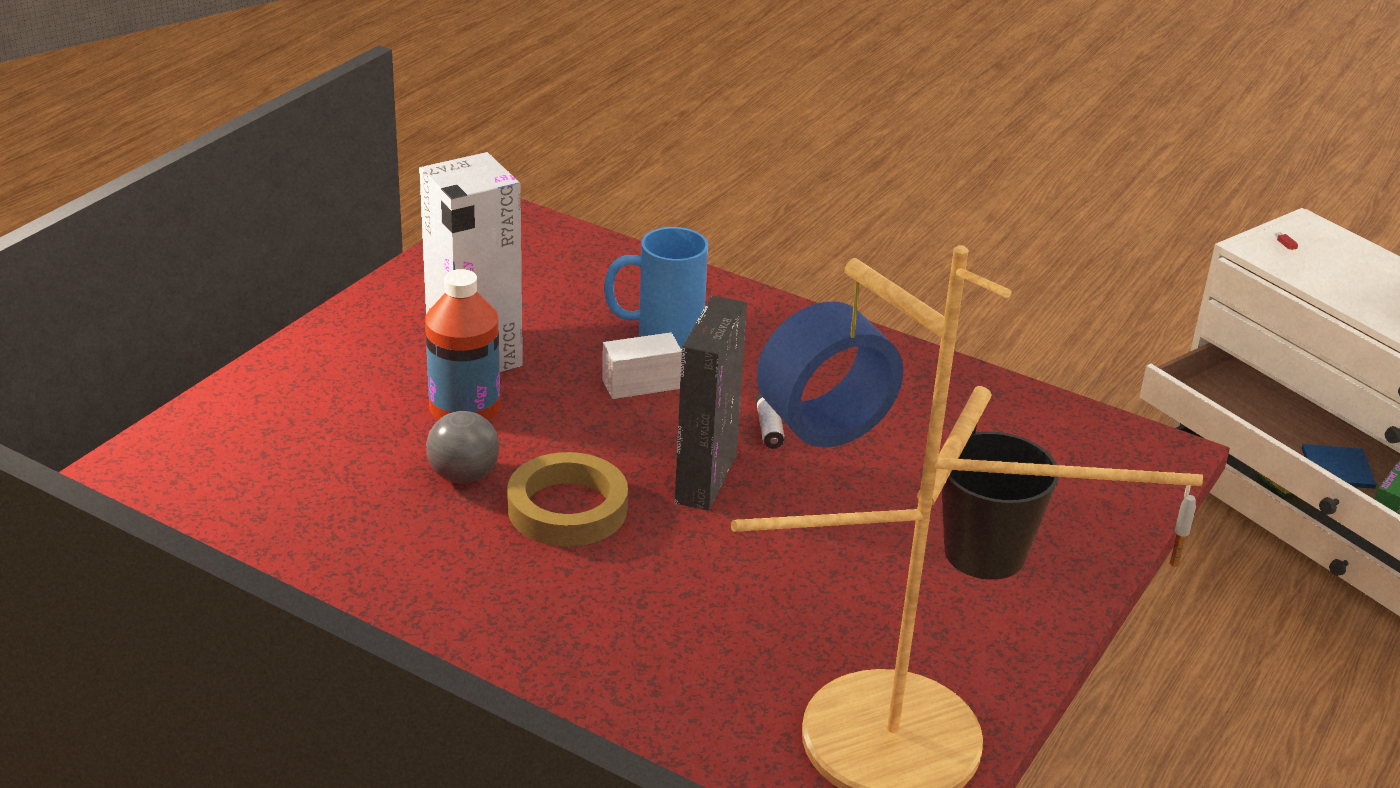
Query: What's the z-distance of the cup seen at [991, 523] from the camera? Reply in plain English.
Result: Depth: 4.4 feet.
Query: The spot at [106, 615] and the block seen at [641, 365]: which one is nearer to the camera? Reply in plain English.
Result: The spot at [106, 615] is in front.
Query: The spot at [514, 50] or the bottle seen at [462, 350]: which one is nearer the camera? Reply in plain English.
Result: the bottle seen at [462, 350]
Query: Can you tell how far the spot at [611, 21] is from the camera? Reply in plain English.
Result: I'd estimate 15.9 feet.
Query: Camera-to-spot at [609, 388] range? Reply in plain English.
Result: 6.0 feet.
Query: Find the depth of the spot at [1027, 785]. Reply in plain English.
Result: It's about 8.8 feet away.
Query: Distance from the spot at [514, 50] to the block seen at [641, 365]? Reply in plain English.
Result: The distance is about 9.8 feet.
